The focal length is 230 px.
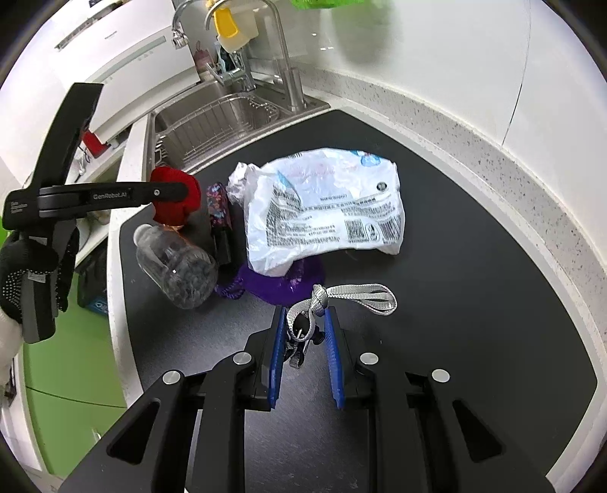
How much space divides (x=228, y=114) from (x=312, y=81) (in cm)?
27.1

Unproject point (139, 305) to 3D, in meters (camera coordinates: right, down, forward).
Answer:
(-0.204, 0.058, 0.227)

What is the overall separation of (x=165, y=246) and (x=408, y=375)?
0.706ft

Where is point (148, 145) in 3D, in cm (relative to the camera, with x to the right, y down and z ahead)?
(-42.6, -30.1, 46.8)

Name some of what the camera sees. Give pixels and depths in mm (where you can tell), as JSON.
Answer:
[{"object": "red pouch", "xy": [175, 201], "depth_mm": 193}, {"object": "clear plastic bottle", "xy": [178, 261]}, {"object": "white printed plastic bag", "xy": [326, 212], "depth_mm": 196}, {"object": "purple pouch", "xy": [281, 284], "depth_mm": 203}, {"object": "small clip", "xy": [342, 297]}, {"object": "dark floral pouch", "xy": [218, 204], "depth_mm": 253}]

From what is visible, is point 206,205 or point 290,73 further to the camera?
point 290,73

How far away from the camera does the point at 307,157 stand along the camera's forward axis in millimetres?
222

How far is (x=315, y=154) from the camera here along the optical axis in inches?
8.80

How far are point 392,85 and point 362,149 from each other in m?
0.150

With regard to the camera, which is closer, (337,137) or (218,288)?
(218,288)

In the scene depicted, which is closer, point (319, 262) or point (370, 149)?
point (319, 262)

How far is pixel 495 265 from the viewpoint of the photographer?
188 millimetres

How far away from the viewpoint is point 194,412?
6.3cm

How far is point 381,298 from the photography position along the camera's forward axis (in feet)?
0.418

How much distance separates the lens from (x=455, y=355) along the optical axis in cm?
15.7

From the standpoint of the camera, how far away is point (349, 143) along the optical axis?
31.3 cm

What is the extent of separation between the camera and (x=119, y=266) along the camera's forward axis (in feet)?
0.870

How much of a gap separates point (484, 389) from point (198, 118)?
0.815 m
